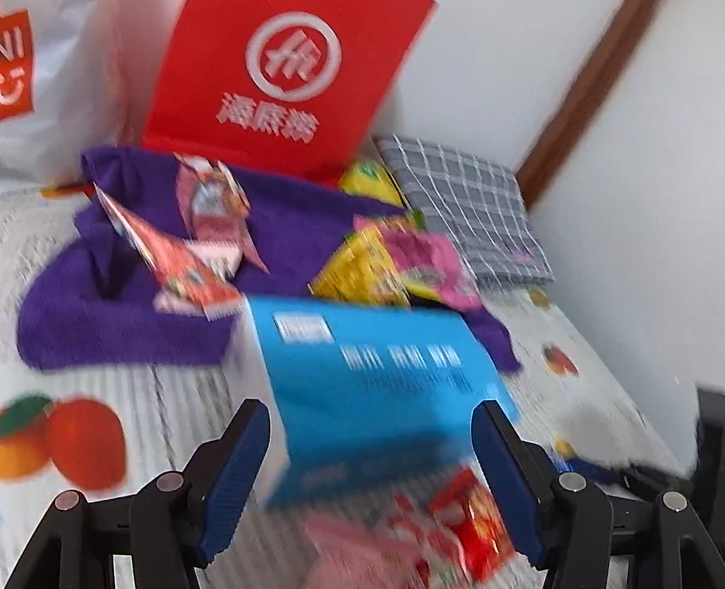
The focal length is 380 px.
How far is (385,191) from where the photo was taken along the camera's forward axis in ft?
1.481

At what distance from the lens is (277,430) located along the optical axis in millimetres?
138

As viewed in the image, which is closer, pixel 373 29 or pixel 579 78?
pixel 373 29

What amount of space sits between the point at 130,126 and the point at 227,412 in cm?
33.9

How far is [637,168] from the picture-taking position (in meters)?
0.551

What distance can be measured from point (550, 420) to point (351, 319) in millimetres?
242

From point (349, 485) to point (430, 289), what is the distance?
0.177 m

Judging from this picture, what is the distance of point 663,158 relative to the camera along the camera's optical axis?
19.90 inches

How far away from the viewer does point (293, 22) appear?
26.2 centimetres

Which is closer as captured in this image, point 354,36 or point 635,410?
point 354,36

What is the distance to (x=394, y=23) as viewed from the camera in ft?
0.977

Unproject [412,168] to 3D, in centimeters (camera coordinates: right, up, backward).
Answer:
(6.7, 16.9, -48.8)

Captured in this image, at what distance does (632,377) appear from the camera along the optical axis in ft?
1.867

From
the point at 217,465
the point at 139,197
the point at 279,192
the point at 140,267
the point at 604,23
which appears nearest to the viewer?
the point at 217,465

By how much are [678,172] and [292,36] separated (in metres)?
0.668

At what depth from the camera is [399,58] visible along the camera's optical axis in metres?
0.330

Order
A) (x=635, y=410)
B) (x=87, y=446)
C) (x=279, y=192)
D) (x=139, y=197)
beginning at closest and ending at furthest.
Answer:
1. (x=87, y=446)
2. (x=139, y=197)
3. (x=279, y=192)
4. (x=635, y=410)

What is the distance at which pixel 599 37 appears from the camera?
0.526 m

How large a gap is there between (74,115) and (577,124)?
805 millimetres

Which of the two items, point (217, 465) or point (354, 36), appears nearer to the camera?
point (217, 465)

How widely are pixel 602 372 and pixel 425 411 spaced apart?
16.82 inches

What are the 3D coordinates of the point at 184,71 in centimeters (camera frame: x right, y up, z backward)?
(-15.1, 19.0, -25.7)

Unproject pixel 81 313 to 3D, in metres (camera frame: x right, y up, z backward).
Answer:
(-0.136, -0.007, -0.146)
